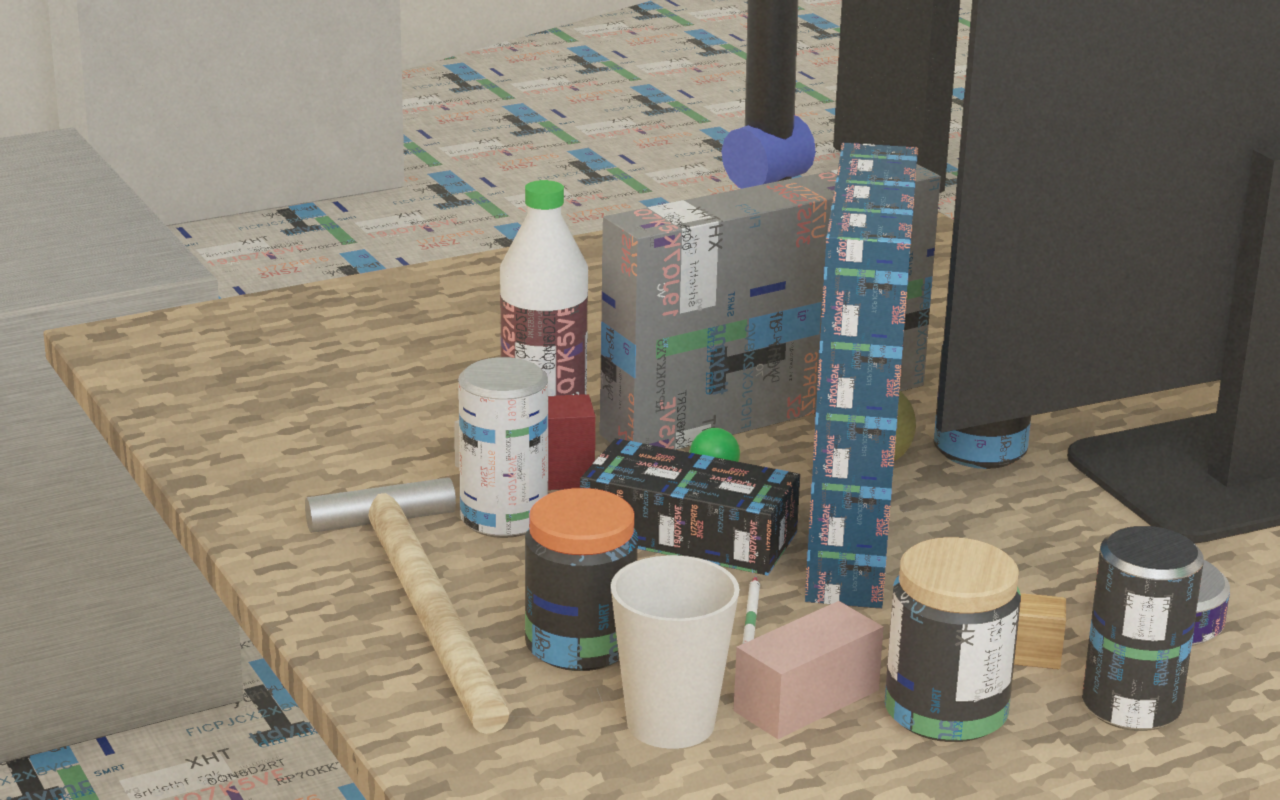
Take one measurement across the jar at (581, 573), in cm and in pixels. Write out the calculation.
True size ≈ 12.3 cm
Opposite edges: (581, 488), (581, 670)
Apparent size = 670 - 488 = 182 px
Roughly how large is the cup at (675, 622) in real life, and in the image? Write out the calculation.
True size ≈ 12.3 cm
Opposite edges: (675, 556), (675, 747)
Apparent size = 747 - 556 = 191 px
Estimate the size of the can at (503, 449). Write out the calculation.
True size ≈ 13.4 cm
Opposite edges: (503, 357), (503, 537)
Apparent size = 537 - 357 = 180 px
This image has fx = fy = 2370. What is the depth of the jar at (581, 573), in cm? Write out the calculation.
Depth = focal length * true size / apparent size = 2370 * 12.3 / 182 = 160.2 cm
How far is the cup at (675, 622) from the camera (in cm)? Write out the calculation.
Depth = focal length * true size / apparent size = 2370 * 12.3 / 191 = 152.6 cm
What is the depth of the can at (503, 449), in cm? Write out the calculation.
Depth = focal length * true size / apparent size = 2370 * 13.4 / 180 = 176.4 cm
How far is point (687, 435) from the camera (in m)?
1.907
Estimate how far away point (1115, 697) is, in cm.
154.6
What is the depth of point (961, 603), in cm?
149.1
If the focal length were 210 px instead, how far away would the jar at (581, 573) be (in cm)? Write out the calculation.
Depth = focal length * true size / apparent size = 210 * 12.3 / 182 = 14.2 cm
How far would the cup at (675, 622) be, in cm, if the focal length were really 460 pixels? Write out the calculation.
Depth = focal length * true size / apparent size = 460 * 12.3 / 191 = 29.6 cm
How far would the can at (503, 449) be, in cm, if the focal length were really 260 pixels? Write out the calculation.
Depth = focal length * true size / apparent size = 260 * 13.4 / 180 = 19.4 cm
